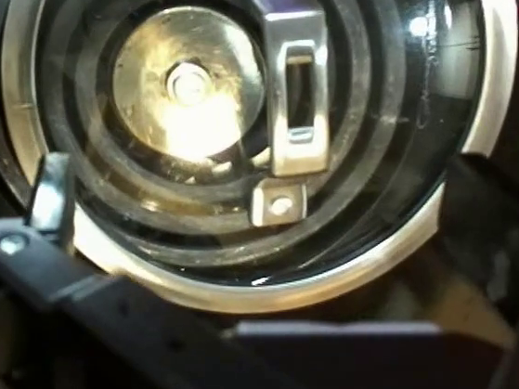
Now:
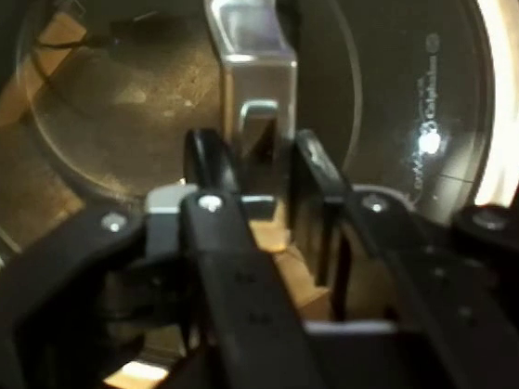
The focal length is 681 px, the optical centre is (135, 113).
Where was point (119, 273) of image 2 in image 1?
on the gripper
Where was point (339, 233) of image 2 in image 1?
on the gripper
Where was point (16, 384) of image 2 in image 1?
on the gripper
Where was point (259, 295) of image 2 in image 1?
on the gripper
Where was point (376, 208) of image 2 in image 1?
on the gripper
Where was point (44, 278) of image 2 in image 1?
on the gripper
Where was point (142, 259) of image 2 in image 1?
on the gripper
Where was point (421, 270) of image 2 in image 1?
on the gripper
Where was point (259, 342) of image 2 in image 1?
on the gripper
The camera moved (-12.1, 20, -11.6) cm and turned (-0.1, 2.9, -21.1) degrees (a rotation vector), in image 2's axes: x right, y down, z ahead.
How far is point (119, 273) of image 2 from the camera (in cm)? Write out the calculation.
Match in image 1: it moves with the camera, so can't triangulate
Estimated depth ≈ 11.4 cm
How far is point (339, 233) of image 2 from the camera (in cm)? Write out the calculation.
Match in image 1: it moves with the camera, so can't triangulate
Estimated depth ≈ 13.3 cm
